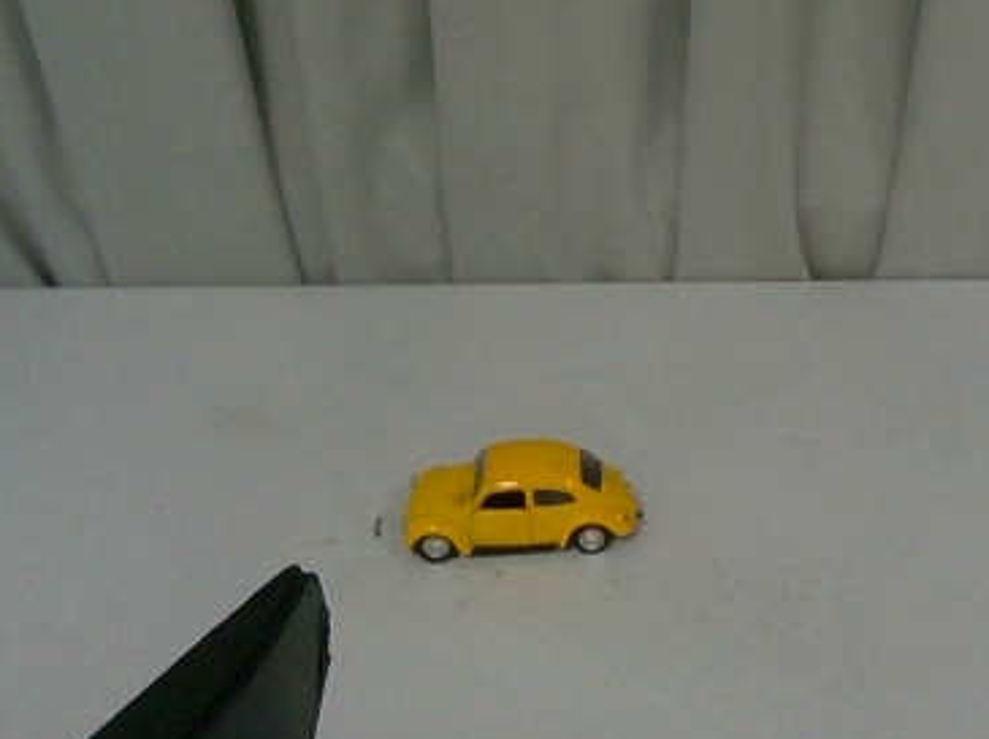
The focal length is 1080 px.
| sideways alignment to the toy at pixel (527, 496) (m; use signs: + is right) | -0.050 |
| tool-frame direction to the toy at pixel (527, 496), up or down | down |
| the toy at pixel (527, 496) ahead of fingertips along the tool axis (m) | 0.277 |
